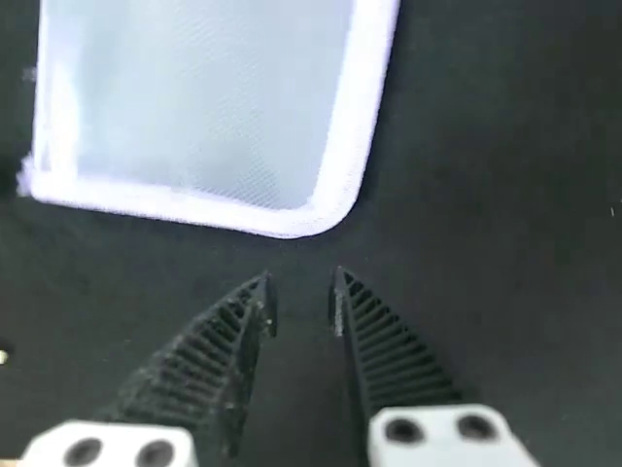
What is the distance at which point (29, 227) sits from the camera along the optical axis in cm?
18.8

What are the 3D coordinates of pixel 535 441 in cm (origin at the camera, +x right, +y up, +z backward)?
(13.3, -12.3, -25.4)

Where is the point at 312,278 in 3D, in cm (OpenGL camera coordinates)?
(0.3, -2.5, -20.9)

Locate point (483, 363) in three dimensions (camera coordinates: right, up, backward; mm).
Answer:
(94, -72, -235)

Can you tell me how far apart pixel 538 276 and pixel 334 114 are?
13.3 cm

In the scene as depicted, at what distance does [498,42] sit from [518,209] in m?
0.08

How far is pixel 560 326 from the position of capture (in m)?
0.23

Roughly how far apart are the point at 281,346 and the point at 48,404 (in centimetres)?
11.5

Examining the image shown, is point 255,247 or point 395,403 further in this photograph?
point 255,247

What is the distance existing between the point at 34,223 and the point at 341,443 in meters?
0.18

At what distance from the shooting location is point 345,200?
0.20m

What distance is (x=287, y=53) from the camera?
0.18 meters

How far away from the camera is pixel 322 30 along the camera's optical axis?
179mm

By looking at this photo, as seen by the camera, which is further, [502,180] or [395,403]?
[502,180]

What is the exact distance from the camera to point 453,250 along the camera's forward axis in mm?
214

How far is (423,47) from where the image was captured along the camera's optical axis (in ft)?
0.61

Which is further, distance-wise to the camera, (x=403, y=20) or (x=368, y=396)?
(x=403, y=20)

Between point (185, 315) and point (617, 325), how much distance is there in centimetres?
22.8

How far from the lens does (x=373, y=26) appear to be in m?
0.18

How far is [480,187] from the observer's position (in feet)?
0.68

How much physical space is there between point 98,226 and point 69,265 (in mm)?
22
